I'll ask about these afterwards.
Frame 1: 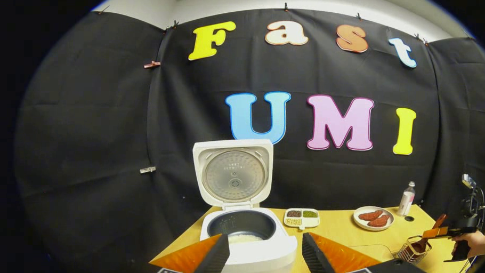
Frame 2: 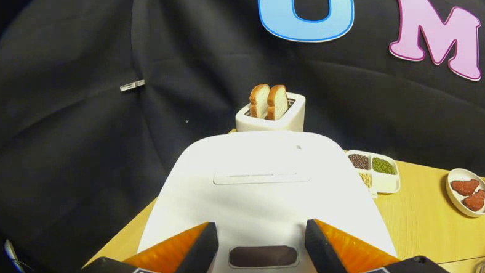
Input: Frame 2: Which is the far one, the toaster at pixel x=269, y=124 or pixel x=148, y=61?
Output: pixel x=148, y=61
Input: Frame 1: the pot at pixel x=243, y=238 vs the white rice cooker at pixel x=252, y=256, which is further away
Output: pot
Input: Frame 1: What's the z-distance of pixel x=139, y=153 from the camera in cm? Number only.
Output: 87.3
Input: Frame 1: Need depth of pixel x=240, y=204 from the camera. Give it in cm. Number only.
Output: 54.4
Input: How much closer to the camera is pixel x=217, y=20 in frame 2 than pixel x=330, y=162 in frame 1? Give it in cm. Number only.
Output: 20.9
